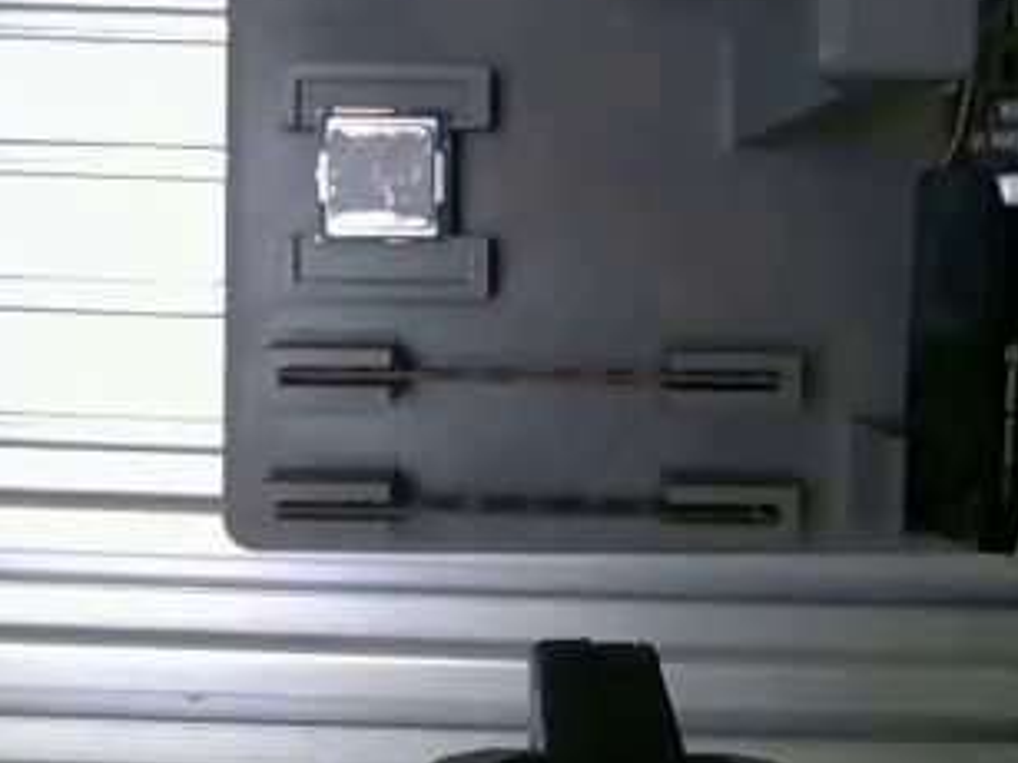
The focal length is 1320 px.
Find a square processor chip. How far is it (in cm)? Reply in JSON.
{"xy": [379, 174], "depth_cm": 35.9}
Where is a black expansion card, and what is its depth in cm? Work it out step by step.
Pixel: (973, 346)
Edge pixels: (963, 547), (984, 159)
Apparent size = sqrt((984 - 963)**2 + (547 - 159)**2) = 389 px
True size ~ 9.3 cm
Distance from the camera = focal length * true size / apparent size = 1320 * 9.3 / 389 = 31.6 cm
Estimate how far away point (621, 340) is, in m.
0.37
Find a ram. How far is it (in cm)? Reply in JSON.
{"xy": [538, 369], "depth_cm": 37.1}
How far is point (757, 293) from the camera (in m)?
0.37
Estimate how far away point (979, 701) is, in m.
0.38
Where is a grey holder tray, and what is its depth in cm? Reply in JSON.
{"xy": [800, 184], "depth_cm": 37.1}
